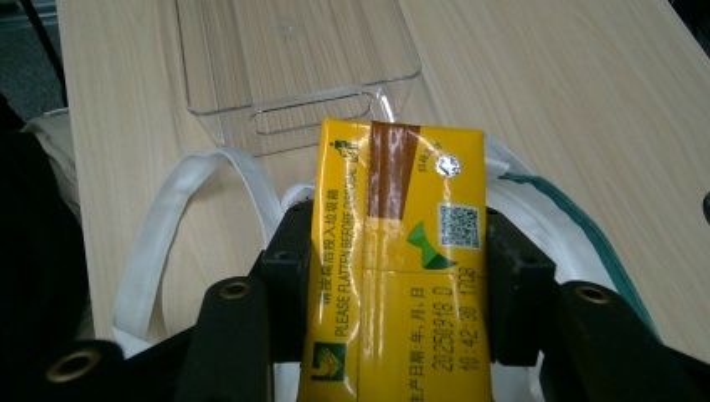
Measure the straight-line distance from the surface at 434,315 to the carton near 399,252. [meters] 0.015m
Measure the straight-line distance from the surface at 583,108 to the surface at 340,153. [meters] 0.338m
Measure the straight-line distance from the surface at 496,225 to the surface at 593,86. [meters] 0.346m
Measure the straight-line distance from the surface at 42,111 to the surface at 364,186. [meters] 1.252m
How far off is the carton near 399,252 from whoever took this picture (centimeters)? 7.9cm
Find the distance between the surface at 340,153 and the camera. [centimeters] 8.5cm
